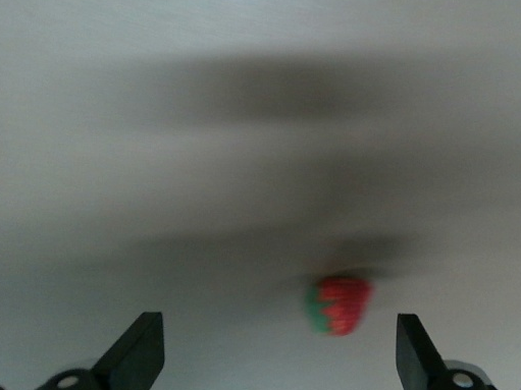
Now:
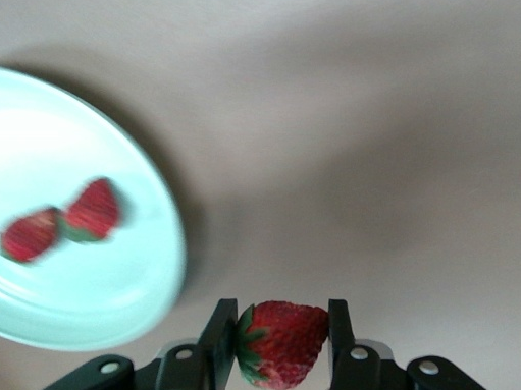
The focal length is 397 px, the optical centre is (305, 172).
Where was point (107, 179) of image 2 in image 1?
out of view
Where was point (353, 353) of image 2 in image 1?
on the gripper
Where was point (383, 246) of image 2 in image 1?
[112, 288]
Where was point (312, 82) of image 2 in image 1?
[32, 71]
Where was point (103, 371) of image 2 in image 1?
on the gripper
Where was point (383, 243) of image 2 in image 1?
[112, 284]
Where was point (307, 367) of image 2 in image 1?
moved
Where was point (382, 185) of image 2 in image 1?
[115, 215]
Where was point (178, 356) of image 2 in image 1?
on the gripper
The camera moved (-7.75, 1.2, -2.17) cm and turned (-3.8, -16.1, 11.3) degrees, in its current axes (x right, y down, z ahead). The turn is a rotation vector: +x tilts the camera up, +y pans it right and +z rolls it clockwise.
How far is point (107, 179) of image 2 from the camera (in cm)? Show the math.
Match in image 1: out of view, so can't triangulate
Depth: about 24.2 cm
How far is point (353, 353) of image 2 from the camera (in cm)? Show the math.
Match in image 1: it moves with the camera, so can't triangulate
Depth: about 11.6 cm
